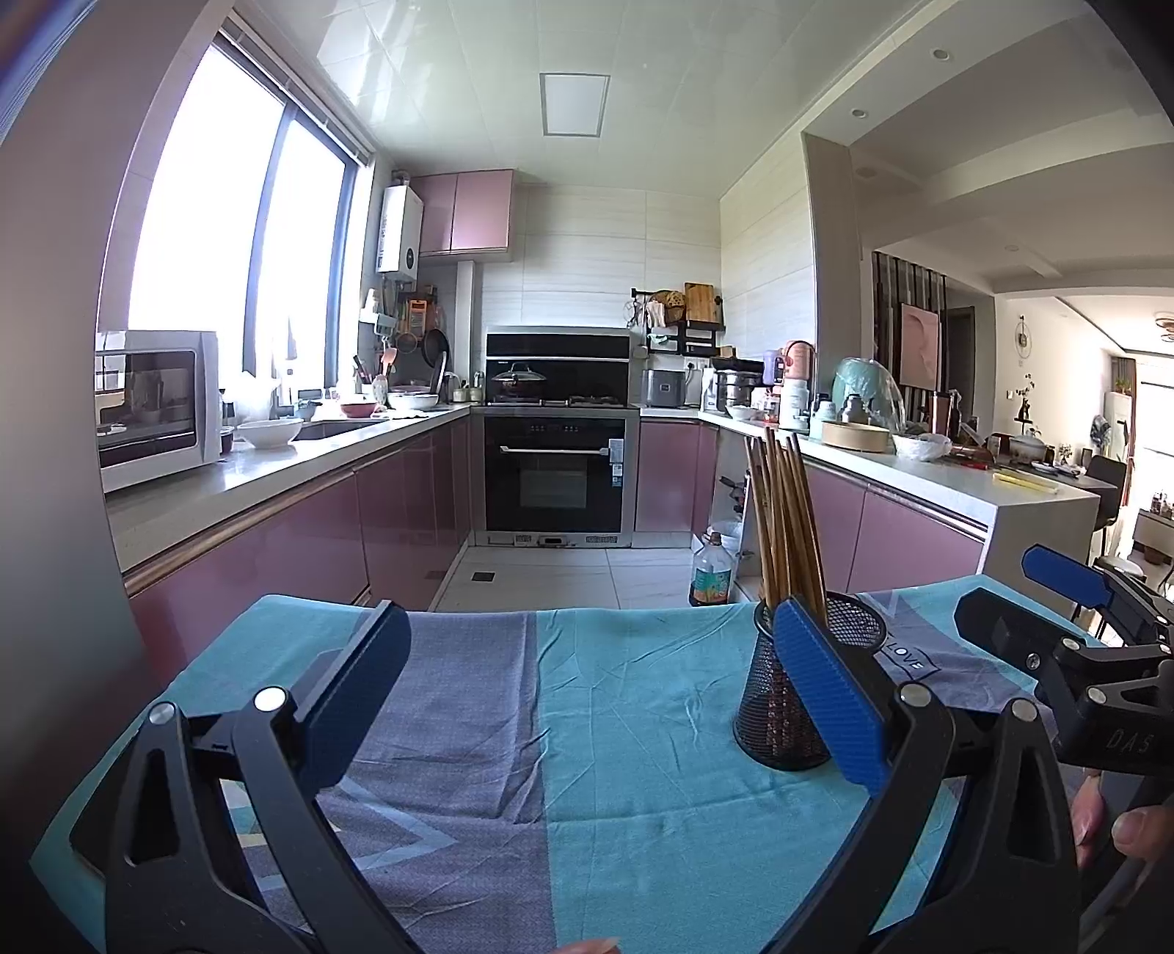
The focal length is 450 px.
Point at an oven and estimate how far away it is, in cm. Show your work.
Position in the image: (548, 472)
Edge pixels: (474, 474), (633, 477)
Apparent size = sqrt((633 - 474)^2 + (477 - 474)^2) = 159 px
Real size ≈ 86.6 cm
Distance = focal length * real size / apparent size = 450 * 86.6 / 159 = 245.1 cm
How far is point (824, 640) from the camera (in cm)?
8.8
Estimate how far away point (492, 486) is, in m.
2.415
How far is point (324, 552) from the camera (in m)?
0.816
